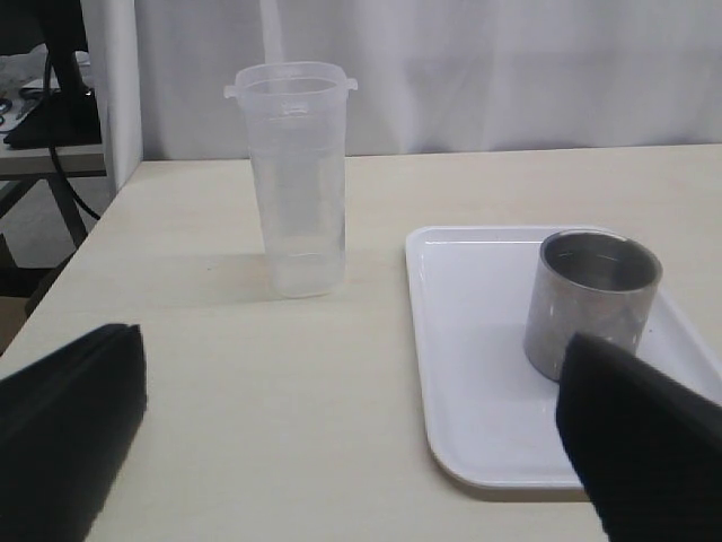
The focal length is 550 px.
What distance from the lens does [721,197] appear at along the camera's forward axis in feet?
1.883

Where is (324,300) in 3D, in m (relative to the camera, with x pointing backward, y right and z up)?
(-0.441, -0.028, -0.044)

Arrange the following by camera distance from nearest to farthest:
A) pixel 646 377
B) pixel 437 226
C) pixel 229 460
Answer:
pixel 646 377 < pixel 229 460 < pixel 437 226

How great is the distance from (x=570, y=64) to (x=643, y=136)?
0.139m

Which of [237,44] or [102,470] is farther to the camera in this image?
[237,44]

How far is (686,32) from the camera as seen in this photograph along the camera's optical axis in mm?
623

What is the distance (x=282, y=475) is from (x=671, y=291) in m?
0.330

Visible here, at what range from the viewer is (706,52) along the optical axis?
2.084 feet

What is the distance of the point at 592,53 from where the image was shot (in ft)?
2.066

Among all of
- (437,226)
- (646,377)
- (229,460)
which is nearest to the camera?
(646,377)

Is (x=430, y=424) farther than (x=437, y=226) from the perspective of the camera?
No

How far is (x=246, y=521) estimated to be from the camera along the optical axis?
288 millimetres

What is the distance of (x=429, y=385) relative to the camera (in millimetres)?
354

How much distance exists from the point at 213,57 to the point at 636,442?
620 millimetres

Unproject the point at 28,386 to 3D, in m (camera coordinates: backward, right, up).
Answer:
(-0.073, -0.043, -0.018)

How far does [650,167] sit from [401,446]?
19.06 inches

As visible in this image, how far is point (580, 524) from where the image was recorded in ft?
0.924

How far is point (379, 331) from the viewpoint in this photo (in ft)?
1.338

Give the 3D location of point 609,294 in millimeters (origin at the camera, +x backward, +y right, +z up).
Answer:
(-325, 146, -28)

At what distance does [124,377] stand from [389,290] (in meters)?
0.366

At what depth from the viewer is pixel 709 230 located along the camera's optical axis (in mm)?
518

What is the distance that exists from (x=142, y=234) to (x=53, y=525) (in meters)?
0.494

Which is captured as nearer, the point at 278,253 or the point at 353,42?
the point at 278,253
